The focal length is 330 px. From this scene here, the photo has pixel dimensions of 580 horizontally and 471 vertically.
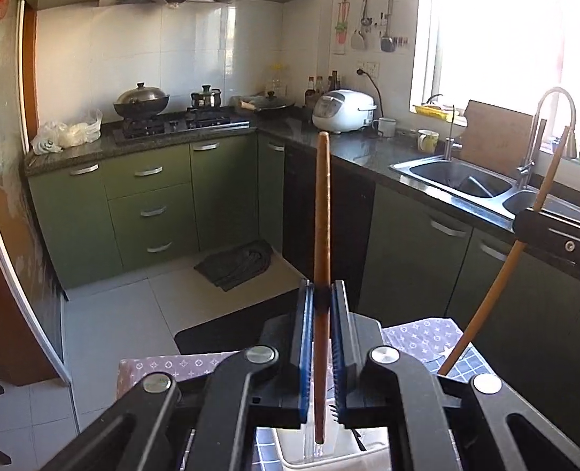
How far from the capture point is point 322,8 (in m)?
1.735

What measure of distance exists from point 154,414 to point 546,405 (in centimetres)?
115.8

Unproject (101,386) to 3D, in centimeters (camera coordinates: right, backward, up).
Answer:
(-82.7, -114.9, -66.2)

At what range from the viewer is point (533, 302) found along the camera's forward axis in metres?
0.710

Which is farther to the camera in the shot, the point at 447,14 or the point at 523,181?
the point at 447,14

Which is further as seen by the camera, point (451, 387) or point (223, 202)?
point (223, 202)

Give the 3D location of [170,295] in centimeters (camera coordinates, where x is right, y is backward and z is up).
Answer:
(-65.9, -171.7, -33.5)

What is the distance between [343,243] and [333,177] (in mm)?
286

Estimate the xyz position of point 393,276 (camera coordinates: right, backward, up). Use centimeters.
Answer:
(38.5, -119.1, -15.9)

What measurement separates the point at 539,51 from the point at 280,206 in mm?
1524

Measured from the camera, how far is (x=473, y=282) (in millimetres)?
880

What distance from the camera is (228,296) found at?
1.736m

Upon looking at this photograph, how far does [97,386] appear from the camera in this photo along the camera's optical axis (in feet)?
3.748

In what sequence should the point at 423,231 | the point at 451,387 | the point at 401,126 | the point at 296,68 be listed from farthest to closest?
the point at 296,68, the point at 401,126, the point at 423,231, the point at 451,387

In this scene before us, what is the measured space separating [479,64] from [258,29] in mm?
1534

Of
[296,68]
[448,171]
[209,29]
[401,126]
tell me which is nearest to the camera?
[448,171]

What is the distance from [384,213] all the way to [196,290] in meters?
1.123

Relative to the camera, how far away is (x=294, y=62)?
205.6cm

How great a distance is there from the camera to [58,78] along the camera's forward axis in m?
1.440

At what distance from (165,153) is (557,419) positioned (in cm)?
199.1

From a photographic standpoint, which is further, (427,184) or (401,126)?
(401,126)

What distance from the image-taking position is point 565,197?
0.945 m

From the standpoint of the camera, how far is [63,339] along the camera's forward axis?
1290 mm
